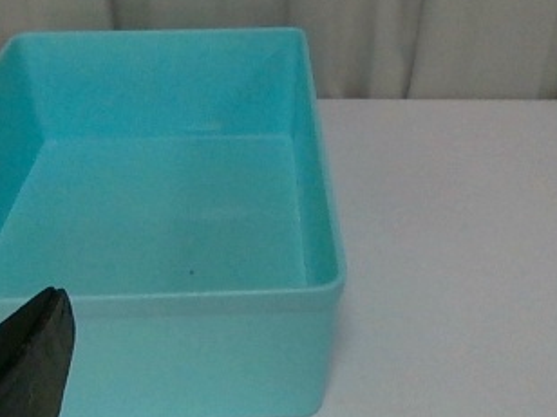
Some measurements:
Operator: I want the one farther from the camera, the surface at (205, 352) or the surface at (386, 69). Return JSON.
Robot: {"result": "surface at (386, 69)"}
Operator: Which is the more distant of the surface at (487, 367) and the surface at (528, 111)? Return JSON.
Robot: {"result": "surface at (528, 111)"}
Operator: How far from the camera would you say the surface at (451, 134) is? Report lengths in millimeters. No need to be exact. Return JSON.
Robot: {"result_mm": 649}
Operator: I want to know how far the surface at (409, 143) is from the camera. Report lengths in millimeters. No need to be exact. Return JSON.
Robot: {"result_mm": 635}
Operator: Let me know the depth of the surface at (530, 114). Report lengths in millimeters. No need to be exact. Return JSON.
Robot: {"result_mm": 683}
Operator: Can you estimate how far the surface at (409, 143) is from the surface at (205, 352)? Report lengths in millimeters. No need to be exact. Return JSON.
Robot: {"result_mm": 343}
